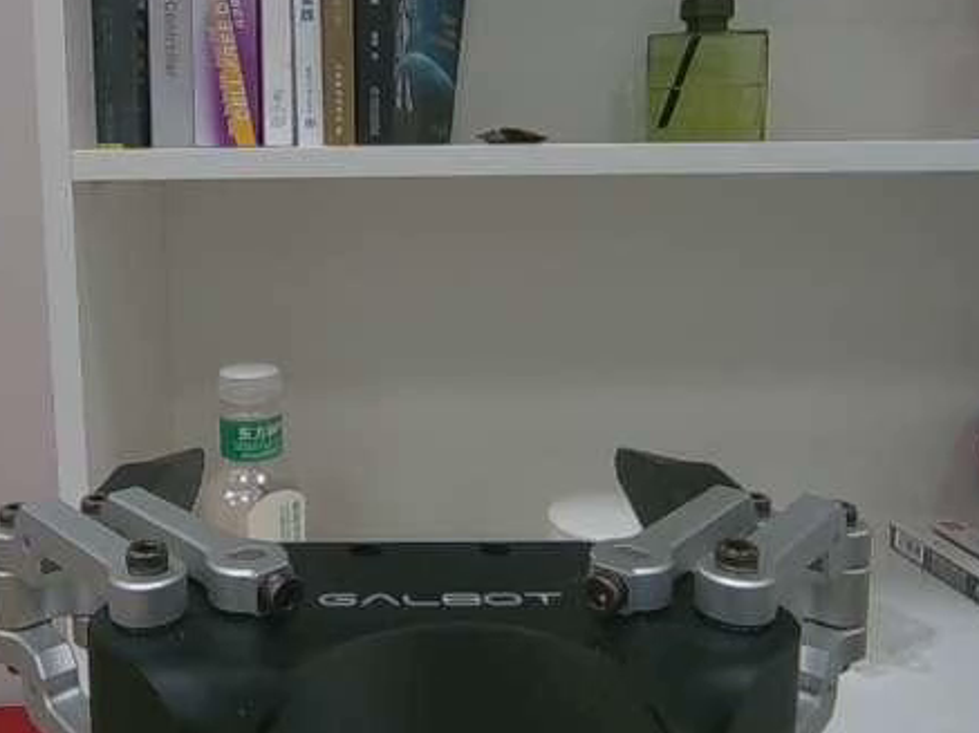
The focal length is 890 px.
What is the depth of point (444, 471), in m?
0.792
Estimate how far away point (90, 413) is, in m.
0.549
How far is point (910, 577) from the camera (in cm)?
70.9
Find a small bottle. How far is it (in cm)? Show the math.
Location: (713, 104)
Endpoints: (648, 67), (767, 67)
Apparent size = 767 - 648 = 119 px
Real size ≈ 8.8 cm
Distance from the camera = focal length · real size / apparent size = 890 · 8.8 / 119 = 65.8 cm
